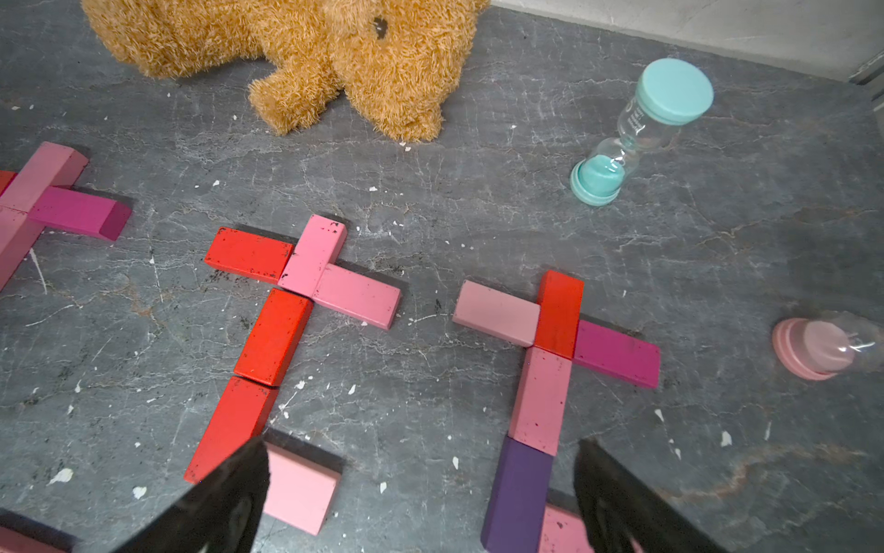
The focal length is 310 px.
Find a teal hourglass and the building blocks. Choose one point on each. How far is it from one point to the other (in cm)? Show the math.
Teal hourglass: at (636, 134), depth ~ 21.7 cm
Building blocks: at (272, 337), depth ~ 21.8 cm
Gap in the image plane ~ 28.8 cm
Depth gap = 21.8 - 21.7 = 0.1 cm
Total distance = sqrt(gap in the image plane**2 + depth gap**2) = sqrt(28.8**2 + 0.1**2) = 28.8 cm
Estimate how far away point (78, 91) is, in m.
0.298
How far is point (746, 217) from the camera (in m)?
0.280
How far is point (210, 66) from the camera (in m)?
0.290
